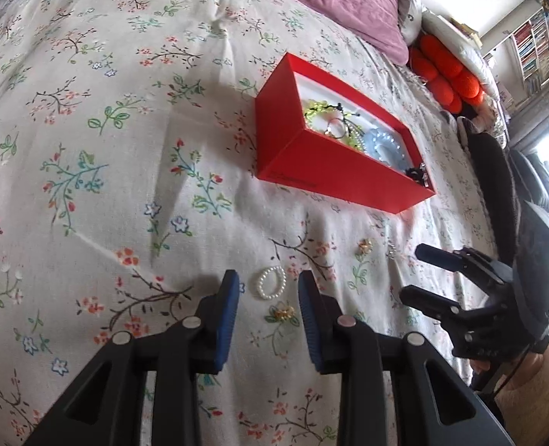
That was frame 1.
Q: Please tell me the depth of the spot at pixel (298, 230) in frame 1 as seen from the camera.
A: 16.3 centimetres
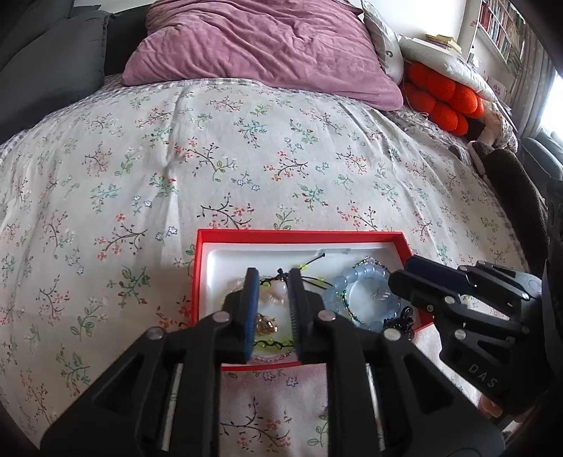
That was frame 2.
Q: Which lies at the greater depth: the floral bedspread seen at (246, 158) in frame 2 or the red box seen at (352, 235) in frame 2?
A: The floral bedspread
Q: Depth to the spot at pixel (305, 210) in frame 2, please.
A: 23.8 centimetres
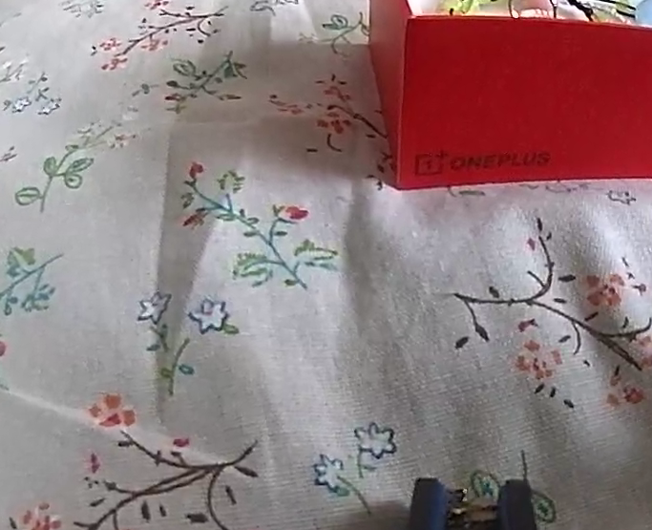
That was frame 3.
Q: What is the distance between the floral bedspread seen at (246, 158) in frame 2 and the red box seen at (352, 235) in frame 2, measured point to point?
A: 16.3 centimetres
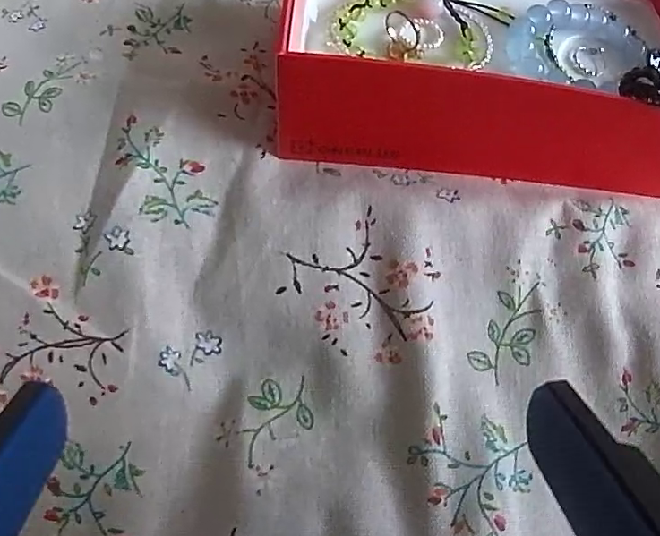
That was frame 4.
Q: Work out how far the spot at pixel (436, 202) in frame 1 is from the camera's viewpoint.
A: 33.6 centimetres
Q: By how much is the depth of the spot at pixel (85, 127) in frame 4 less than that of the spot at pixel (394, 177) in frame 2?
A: 11.9 centimetres
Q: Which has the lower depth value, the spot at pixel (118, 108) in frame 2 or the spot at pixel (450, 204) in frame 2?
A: The spot at pixel (118, 108) in frame 2
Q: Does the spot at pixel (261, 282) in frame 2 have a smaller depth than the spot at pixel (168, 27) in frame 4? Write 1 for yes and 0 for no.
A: 1
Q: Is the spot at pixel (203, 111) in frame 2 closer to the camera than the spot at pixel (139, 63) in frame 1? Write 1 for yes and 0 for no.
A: 0
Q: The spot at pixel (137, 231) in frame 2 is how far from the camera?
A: 18.3 centimetres
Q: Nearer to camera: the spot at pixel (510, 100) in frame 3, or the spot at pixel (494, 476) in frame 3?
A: The spot at pixel (494, 476) in frame 3
